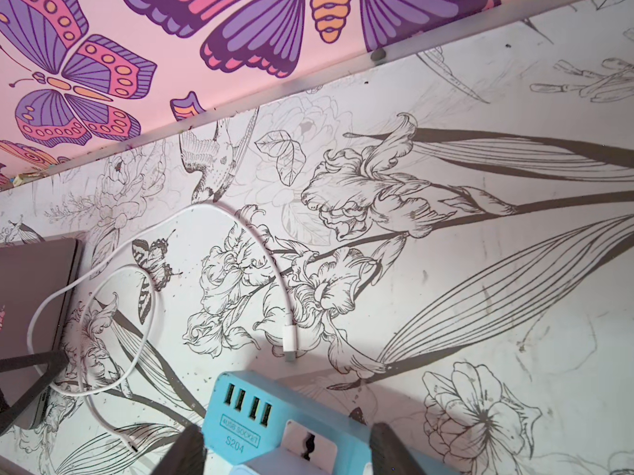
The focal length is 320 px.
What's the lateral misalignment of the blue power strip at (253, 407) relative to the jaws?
left: 0.022 meters
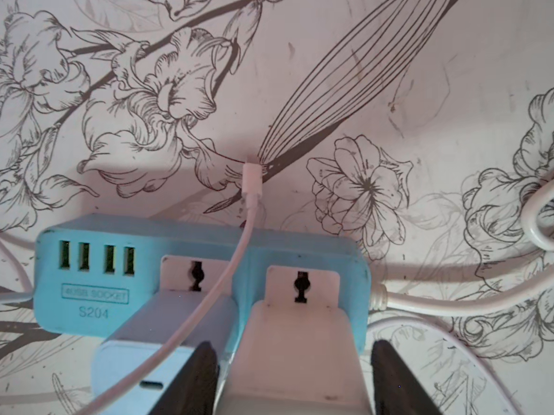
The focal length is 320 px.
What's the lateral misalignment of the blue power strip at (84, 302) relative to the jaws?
left: 0.099 meters
